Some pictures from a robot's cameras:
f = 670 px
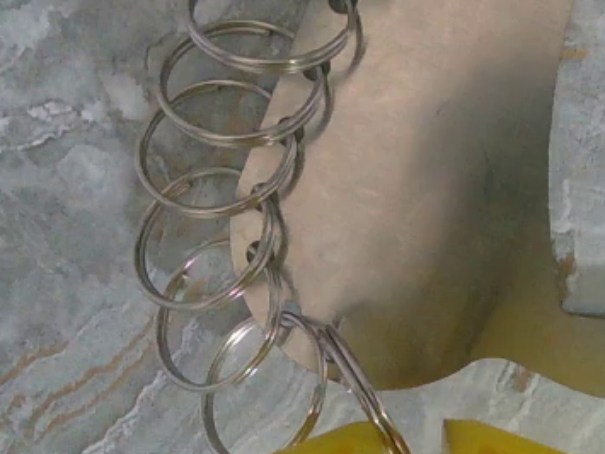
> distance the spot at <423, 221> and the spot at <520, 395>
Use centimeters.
Approximately 2.9 cm
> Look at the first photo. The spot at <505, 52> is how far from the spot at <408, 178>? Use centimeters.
Approximately 2.2 cm
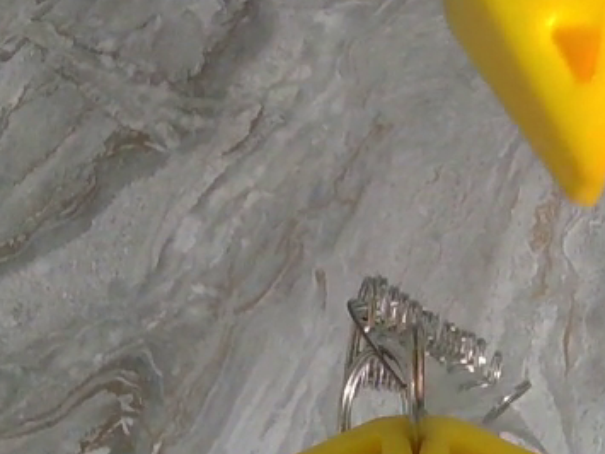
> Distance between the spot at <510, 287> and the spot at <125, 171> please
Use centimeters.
Approximately 25.1 cm
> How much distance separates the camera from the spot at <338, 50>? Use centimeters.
Approximately 43.3 cm
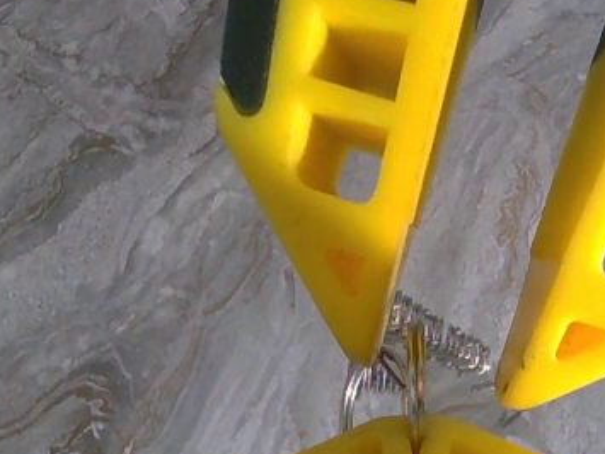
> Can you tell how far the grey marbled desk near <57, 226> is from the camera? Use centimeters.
Approximately 43.1 cm
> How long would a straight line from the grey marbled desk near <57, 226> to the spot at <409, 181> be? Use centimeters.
Approximately 38.8 cm
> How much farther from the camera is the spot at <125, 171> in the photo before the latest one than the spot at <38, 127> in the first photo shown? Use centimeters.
32.7 cm
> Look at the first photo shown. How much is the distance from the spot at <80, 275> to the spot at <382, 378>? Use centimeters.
Approximately 5.2 cm
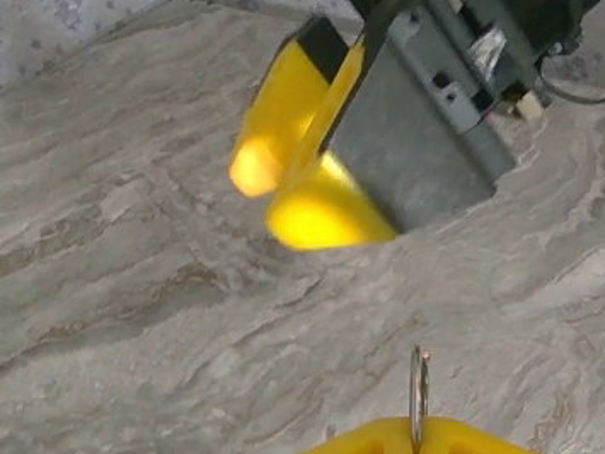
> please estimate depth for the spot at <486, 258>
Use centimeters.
Approximately 49.0 cm
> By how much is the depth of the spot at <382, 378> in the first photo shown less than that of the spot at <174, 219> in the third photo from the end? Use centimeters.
31.4 cm
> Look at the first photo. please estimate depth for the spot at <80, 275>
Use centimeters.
Approximately 11.5 cm
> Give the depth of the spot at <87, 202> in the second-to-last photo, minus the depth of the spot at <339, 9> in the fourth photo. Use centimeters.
-44.3 cm
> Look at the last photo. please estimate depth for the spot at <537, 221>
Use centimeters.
Approximately 51.5 cm
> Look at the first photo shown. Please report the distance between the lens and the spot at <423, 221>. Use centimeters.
Approximately 9.5 cm
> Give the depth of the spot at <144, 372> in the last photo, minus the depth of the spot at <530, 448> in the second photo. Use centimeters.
15.3 cm
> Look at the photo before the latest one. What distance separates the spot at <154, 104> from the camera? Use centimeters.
Approximately 45.2 cm
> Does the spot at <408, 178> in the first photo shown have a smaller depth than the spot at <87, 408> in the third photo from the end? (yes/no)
Yes
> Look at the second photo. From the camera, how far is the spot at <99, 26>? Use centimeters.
Approximately 50.9 cm
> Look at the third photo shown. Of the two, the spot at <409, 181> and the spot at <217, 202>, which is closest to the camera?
The spot at <409, 181>
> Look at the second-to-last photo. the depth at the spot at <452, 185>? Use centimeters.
Approximately 36.6 cm
